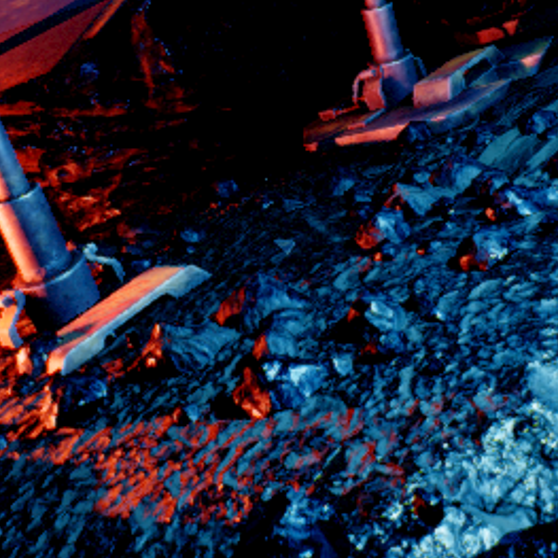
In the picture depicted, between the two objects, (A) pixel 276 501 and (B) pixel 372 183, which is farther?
(B) pixel 372 183

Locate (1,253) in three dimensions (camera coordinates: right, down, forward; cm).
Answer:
(-226, -25, 562)

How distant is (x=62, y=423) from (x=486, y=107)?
3468mm

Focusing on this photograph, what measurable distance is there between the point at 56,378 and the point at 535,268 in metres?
1.95

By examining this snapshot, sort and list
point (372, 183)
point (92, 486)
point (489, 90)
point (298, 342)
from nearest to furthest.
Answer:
1. point (92, 486)
2. point (298, 342)
3. point (372, 183)
4. point (489, 90)

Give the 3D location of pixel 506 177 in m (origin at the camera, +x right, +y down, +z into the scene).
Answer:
(1.18, -0.55, 3.47)

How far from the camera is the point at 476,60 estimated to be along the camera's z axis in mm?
5054

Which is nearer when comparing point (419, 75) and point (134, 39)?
point (419, 75)

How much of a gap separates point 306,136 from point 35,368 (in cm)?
342

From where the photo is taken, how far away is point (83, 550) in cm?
203

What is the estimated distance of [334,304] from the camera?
2763mm

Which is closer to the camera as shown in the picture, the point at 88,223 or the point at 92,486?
the point at 92,486

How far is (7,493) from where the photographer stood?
242 centimetres

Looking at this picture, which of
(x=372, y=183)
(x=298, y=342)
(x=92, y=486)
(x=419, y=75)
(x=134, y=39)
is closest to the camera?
(x=92, y=486)

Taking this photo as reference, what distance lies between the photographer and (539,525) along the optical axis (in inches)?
61.4

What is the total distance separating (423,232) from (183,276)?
46.4 inches

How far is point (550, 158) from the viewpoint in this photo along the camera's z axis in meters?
3.27

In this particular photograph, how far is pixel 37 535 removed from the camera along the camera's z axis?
7.08 ft

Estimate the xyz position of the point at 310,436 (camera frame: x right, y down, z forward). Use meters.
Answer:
(0.09, 0.42, 2.07)

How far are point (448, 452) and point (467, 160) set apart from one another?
2.15 m

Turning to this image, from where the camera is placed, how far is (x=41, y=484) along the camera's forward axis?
2387 millimetres

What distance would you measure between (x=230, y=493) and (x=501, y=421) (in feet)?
2.44

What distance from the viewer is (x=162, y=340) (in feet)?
8.89
